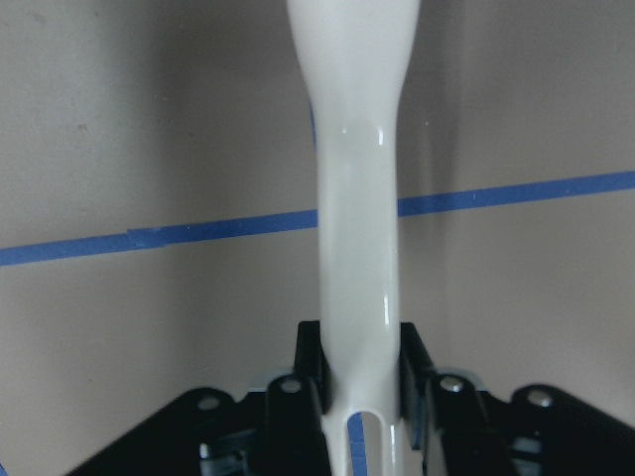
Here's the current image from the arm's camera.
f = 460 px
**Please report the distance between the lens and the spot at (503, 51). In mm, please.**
Around 202mm.

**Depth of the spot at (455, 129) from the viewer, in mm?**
Around 217mm.

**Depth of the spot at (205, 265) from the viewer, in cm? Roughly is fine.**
Around 24cm.

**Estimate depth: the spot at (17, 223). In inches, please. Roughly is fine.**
Around 9in.

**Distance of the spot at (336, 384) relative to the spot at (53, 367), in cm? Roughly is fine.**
Around 21cm.

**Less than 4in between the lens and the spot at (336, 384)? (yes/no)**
No.

